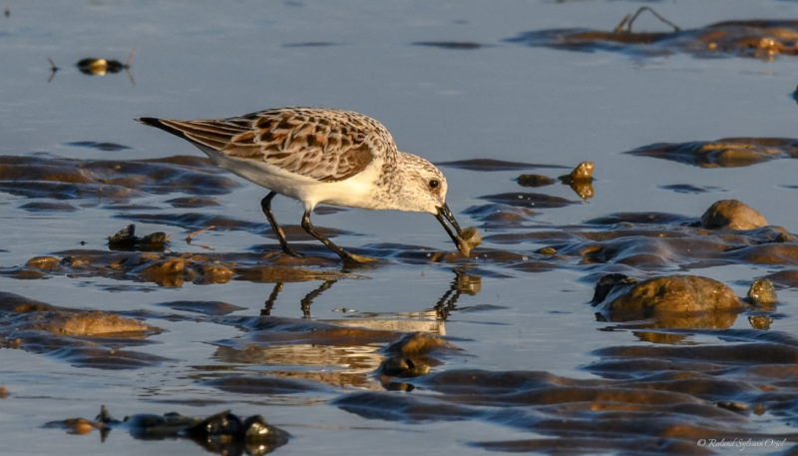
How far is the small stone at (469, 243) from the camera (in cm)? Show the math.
Edges: (469, 226), (469, 256)
Physical size ≈ 21.7 cm
Size in pixels = 256 − 226 = 30 px
Focal length ≈ 1540 px
Depth = focal length × physical size / size in pixels = 1540 × 21.7 / 30 = 1113.9 cm
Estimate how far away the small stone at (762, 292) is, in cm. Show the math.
Edges: (747, 294), (777, 294)
Physical size ≈ 19.0 cm
Size in pixels = 777 − 747 = 30 px
Depth = focal length × physical size / size in pixels = 1540 × 19.0 / 30 = 975.3 cm
